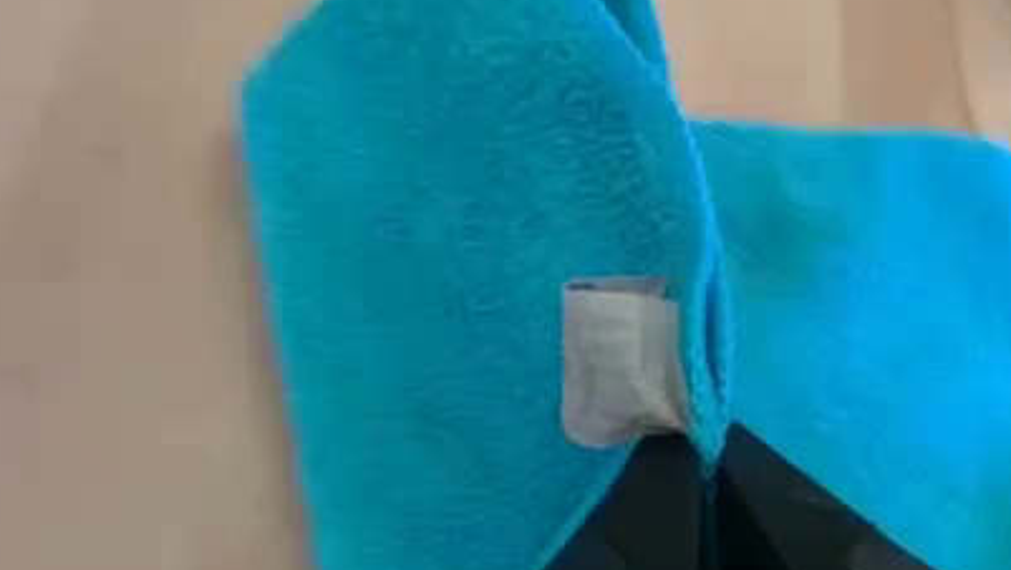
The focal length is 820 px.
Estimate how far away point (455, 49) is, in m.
0.146
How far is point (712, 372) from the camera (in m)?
0.108
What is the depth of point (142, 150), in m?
0.164
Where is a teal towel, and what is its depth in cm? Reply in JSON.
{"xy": [485, 167], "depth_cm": 14.4}
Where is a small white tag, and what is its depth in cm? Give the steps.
Position in the image: (623, 399)
Edge pixels: (566, 365), (679, 356)
Apparent size = sqrt((679 - 566)^2 + (365 - 356)^2) = 113 px
Real size: about 1.5 cm
Distance from the camera = focal length * real size / apparent size = 820 * 1.5 / 113 = 10.9 cm
